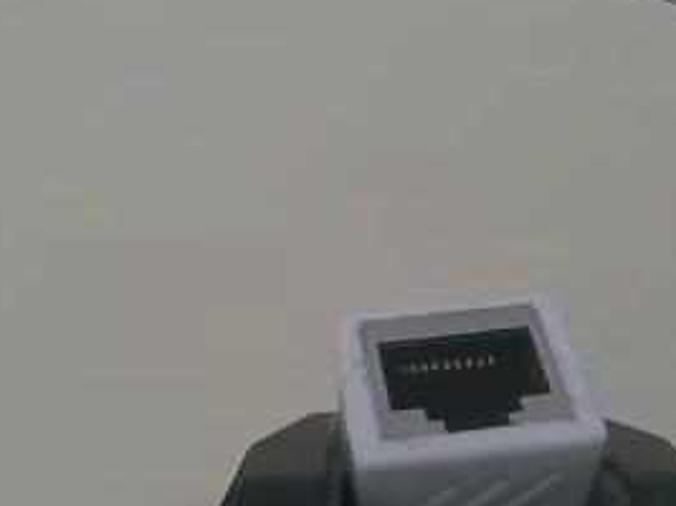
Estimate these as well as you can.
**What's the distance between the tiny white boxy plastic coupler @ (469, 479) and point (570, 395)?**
Approximately 11 millimeters.

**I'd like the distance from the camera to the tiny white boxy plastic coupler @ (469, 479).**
The depth is 79 millimeters.

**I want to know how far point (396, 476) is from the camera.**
Roughly 78 millimeters from the viewpoint.

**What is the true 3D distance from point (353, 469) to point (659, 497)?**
Straight line: 23 millimeters.

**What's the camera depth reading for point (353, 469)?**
Estimated at 78 millimeters.

